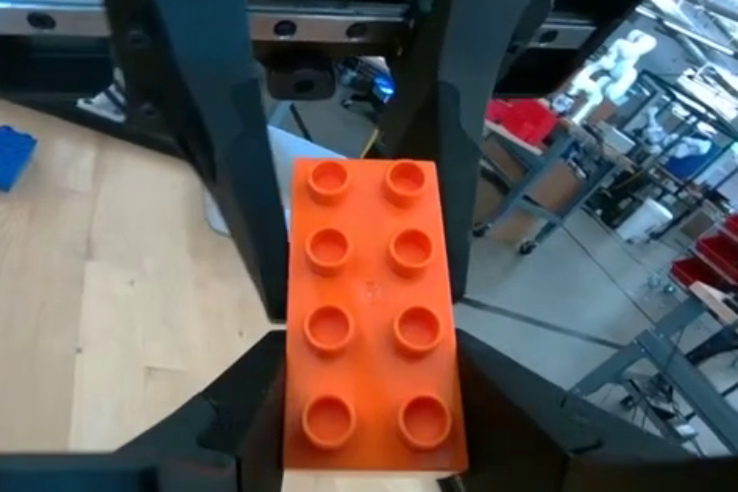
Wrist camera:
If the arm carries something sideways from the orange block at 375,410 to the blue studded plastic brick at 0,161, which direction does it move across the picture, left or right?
left

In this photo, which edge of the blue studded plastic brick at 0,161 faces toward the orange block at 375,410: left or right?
right

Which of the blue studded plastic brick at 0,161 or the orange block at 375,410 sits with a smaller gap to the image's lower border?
the orange block

